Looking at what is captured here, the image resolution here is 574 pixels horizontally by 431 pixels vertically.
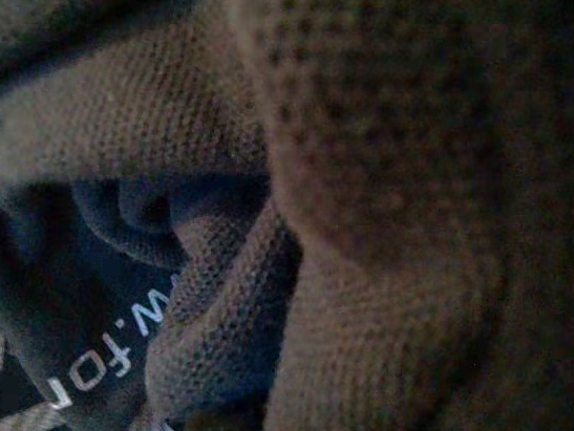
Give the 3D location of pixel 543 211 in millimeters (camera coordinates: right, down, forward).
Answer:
(37, -1, 60)

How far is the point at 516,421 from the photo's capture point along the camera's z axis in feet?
0.215

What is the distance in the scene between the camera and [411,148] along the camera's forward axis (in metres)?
0.061

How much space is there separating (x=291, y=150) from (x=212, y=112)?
0.54 inches

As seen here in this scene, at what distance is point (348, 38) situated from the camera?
5.7 centimetres

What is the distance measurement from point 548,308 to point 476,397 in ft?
0.059

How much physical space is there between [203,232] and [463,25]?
2.01 inches

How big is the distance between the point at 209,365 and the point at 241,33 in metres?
0.051

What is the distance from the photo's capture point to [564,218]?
0.059 meters

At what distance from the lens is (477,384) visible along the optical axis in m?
0.066

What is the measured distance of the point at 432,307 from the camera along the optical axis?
0.063 m

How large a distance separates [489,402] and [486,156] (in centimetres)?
3.8

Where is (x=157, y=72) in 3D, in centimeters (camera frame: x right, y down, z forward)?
(-1.9, -2.1, 6.2)

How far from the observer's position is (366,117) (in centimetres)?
6.0

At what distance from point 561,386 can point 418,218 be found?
0.034 meters

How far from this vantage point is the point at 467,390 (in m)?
0.067

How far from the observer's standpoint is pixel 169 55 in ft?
0.206

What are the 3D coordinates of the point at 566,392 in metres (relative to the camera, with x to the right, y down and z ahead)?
(0.043, 0.027, 0.064)
